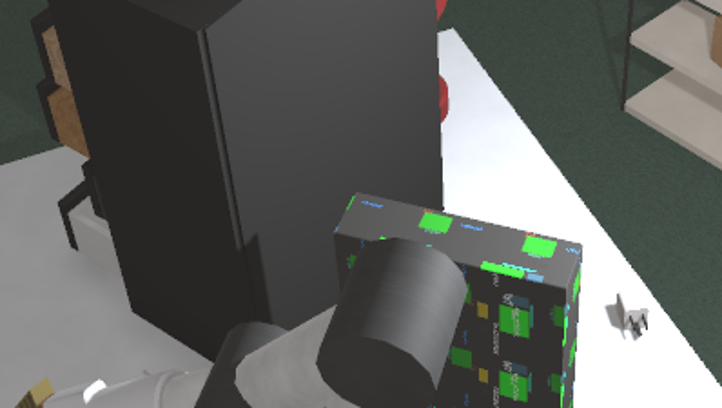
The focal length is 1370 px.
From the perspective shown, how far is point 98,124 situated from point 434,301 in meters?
0.542

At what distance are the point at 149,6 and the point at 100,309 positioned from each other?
1.708 ft

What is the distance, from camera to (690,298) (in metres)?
2.381

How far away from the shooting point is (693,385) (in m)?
1.444

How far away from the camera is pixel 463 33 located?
291.7 cm

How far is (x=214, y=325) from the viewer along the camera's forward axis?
4.710ft

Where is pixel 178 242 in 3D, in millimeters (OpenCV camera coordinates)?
(-182, 39, 1371)

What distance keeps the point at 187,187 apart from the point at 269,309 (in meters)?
0.173

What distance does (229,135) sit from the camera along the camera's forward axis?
1.207 meters

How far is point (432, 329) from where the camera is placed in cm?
88.6

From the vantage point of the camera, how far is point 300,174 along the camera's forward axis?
52.47 inches

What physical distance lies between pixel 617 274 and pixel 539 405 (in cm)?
31.2

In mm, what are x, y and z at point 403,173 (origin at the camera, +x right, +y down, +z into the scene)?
(46, -34, 1508)

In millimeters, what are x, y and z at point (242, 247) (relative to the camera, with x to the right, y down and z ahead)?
(-113, 42, 1307)

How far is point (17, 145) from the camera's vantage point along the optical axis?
276.1 cm

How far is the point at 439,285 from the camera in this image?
90.5 cm
